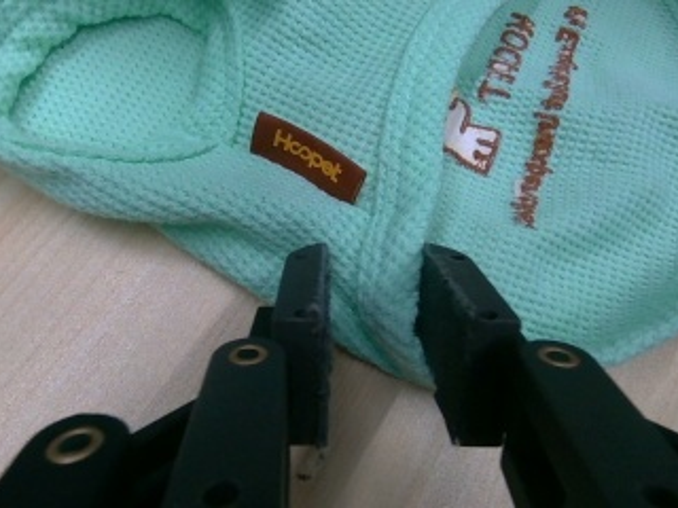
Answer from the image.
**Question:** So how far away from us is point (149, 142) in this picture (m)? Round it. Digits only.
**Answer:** 0.10

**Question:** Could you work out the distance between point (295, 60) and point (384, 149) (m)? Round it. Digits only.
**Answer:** 0.03

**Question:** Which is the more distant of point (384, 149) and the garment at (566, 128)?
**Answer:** garment at (566, 128)

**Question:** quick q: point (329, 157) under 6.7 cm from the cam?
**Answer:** No

